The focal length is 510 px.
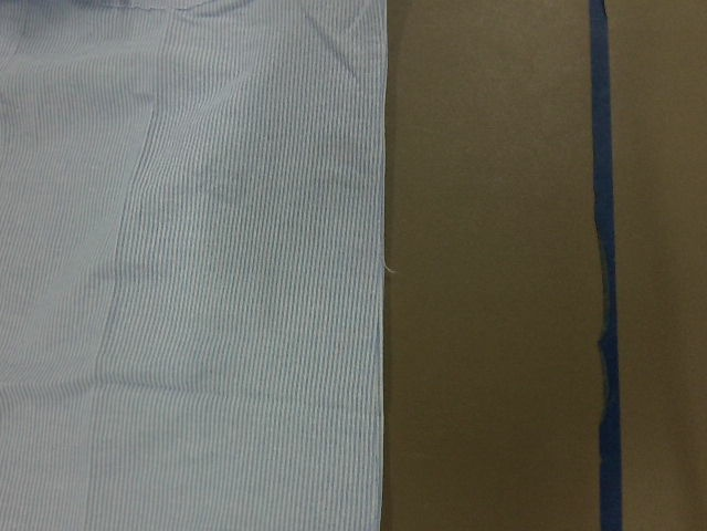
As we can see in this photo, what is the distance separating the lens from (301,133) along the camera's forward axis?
0.984ft

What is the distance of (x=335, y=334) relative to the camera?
275mm

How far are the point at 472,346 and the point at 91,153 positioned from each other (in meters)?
0.257

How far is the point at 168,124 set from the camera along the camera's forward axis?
0.313 m

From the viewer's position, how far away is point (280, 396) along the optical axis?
10.70 inches

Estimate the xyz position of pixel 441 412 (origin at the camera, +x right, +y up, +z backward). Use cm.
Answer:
(4.4, -7.5, -26.0)

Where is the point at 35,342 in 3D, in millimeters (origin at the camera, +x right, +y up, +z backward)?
(-185, -46, -296)

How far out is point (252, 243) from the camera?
29.1cm

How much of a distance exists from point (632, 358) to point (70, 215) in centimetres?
32.5

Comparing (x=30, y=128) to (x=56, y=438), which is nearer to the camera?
(x=56, y=438)

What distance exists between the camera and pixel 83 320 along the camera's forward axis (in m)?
0.294

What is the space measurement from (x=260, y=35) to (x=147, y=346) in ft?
0.649

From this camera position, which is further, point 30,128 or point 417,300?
point 30,128

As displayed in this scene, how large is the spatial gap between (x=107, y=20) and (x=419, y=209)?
0.242 meters

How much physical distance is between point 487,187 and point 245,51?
17.0 cm

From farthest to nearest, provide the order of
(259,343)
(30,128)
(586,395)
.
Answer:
(30,128) → (259,343) → (586,395)

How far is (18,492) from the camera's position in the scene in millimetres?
280

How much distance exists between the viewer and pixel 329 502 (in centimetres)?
25.7

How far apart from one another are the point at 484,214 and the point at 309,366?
0.410 feet

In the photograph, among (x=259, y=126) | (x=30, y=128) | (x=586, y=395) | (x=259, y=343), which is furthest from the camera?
(x=30, y=128)

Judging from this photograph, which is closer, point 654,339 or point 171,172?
point 654,339

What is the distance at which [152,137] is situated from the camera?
1.025 ft

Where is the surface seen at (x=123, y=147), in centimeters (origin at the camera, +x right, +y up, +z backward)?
(-14.3, 7.2, -31.6)
